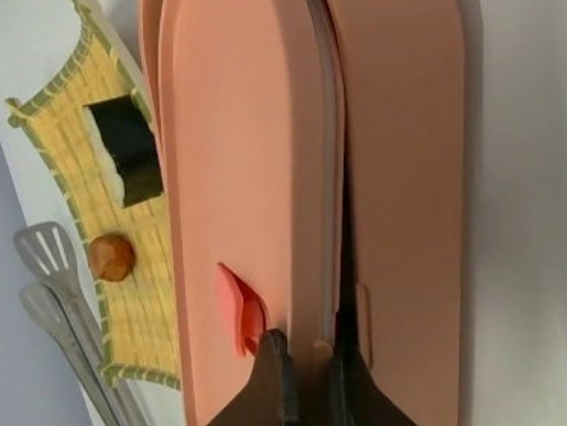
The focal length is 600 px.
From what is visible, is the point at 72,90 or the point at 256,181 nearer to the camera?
the point at 256,181

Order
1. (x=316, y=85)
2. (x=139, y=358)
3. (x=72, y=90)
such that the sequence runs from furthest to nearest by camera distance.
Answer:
(x=139, y=358) → (x=72, y=90) → (x=316, y=85)

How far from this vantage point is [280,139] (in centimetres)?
12.3

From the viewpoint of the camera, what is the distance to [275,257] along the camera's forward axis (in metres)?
0.134

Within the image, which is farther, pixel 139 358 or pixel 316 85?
pixel 139 358

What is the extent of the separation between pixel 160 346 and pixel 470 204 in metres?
0.280

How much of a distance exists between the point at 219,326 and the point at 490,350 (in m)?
0.079

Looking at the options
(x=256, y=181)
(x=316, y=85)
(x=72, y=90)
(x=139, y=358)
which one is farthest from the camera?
(x=139, y=358)

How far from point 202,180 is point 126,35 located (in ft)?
0.556

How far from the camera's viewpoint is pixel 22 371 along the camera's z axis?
74.9 centimetres

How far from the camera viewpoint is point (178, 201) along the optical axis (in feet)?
0.646

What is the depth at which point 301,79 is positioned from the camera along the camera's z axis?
0.116 metres

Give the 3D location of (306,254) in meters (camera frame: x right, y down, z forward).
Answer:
(0.005, 0.009, 0.120)

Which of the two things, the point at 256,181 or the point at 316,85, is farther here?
the point at 256,181

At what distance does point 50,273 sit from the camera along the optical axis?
534 millimetres

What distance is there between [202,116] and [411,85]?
0.202 feet

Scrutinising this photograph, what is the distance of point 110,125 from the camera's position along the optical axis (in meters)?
0.282

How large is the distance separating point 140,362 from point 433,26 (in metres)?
0.355

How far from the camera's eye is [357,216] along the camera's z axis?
123 millimetres

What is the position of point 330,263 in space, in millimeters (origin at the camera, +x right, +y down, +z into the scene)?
(10, 11, 122)

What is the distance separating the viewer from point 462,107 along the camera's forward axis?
0.136 metres

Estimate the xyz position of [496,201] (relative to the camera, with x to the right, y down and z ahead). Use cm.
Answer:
(5.3, -0.3, 14.6)

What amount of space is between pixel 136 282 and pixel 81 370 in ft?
0.640
